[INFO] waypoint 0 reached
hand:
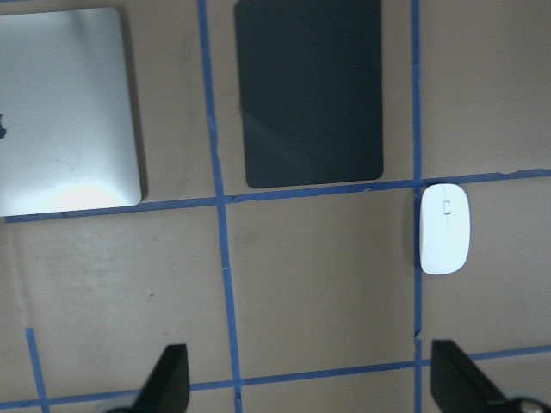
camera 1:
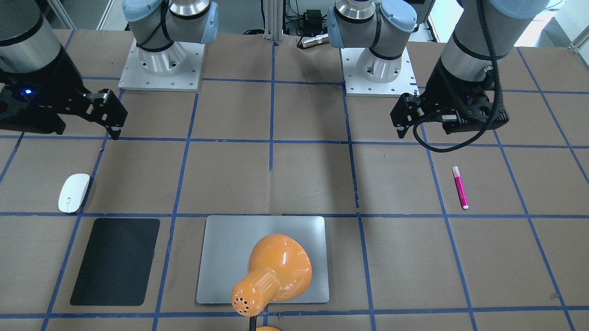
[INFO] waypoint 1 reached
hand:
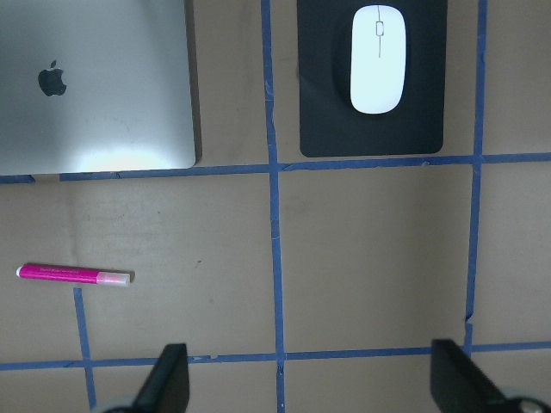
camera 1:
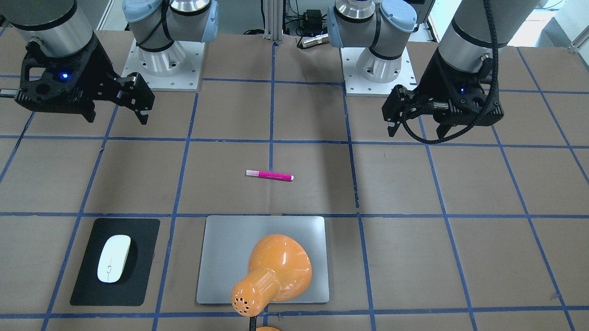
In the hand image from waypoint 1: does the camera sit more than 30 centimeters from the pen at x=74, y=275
yes

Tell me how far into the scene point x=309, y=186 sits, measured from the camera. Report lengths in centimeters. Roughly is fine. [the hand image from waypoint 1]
47 centimeters

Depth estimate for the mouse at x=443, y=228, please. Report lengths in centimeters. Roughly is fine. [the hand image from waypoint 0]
49 centimeters

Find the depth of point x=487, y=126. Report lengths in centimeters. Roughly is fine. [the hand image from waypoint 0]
48 centimeters

